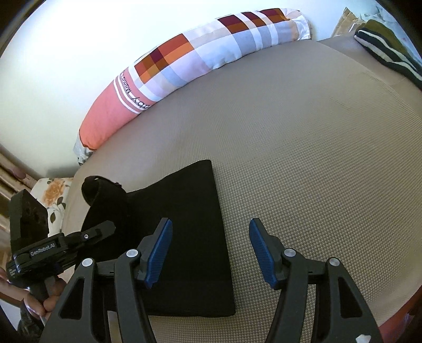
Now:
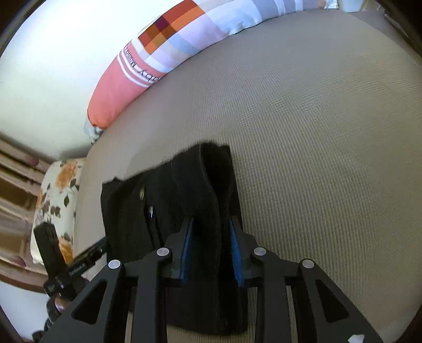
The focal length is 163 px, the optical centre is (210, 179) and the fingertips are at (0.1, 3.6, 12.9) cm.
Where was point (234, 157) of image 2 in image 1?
[215, 169]
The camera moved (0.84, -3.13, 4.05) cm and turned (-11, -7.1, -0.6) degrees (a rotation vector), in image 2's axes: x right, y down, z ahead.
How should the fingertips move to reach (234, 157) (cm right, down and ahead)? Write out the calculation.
In image 1: (215, 169)
Lens distortion: small
With the camera's turn undone = (215, 169) rotated by (11, 7.1, 0.6) degrees = (236, 137)
Parallax in y = 137 - 157 = -20 px
Pixels from centre = 137 - 179 = -42 px
Depth = (focal length * move down - pixels from centre * move ahead) / parallax = (163 * (-3.13) - (-42) * 4.05) / (-20) = (-510.19 - (-170.1)) / (-20) = -340.09 / (-20) = 17.0 cm
Right of the camera = (x - centre x) * depth / focal length = (234 - 210) * 17.0 / 163 = 2.5 cm
Down from the camera = (y - centre y) * depth / focal length = (157 - 179) * 17.0 / 163 = -2.3 cm
Offset = (right, down, depth) - fingertips = (2.5, -2.3, 17.0) - (0.1, 3.6, 12.9) = (2.4, -5.9, 4.1) cm
Between the fingers? no
